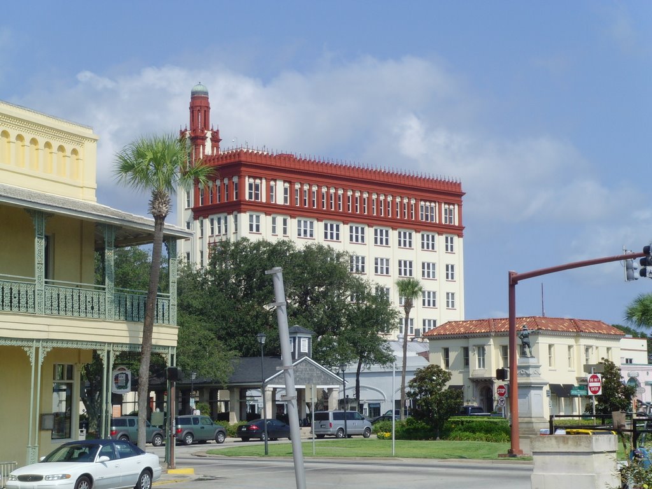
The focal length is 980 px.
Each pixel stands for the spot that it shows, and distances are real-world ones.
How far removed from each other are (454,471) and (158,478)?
9.67m

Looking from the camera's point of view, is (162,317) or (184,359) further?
(184,359)

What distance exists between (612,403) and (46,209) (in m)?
31.9

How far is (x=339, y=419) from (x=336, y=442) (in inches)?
381

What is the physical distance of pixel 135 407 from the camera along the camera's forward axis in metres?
72.6

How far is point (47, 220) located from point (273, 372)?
40347 mm

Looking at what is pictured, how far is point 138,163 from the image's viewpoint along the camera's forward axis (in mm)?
30938

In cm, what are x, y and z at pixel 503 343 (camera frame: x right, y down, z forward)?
(1429, 795, 7869)

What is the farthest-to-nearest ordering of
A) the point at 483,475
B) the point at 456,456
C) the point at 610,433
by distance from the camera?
the point at 456,456 > the point at 483,475 > the point at 610,433

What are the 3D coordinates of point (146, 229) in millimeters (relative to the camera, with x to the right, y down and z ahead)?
(-5697, -474, 31047)

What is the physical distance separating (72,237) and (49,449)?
6456 millimetres

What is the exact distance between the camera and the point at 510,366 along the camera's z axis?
33469 mm

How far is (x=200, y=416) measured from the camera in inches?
2168

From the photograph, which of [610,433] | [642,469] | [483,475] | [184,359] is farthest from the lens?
[184,359]

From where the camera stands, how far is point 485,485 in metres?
24.4

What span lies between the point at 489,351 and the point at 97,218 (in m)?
55.5

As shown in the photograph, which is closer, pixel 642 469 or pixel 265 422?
pixel 642 469

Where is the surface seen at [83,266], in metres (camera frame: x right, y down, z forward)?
(-7.58, 0.69, 30.67)

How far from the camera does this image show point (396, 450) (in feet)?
134

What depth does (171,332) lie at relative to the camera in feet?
104

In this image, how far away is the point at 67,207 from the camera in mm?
27406

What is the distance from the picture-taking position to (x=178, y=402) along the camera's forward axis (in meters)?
68.5

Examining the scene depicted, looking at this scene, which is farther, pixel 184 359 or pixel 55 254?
pixel 184 359
